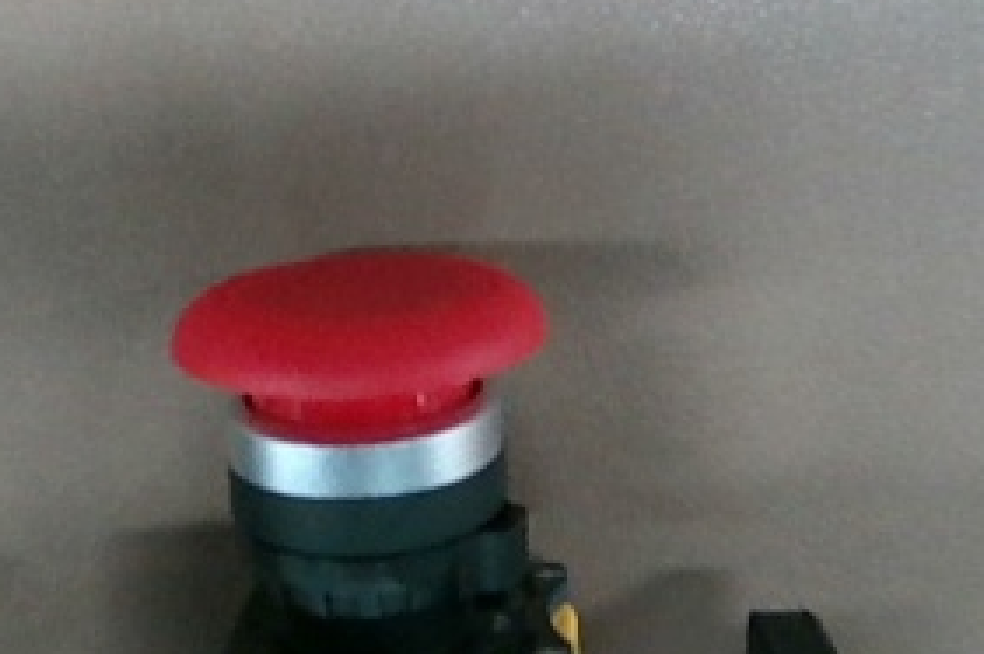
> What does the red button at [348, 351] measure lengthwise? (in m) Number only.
0.038
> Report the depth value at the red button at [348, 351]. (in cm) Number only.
13.6
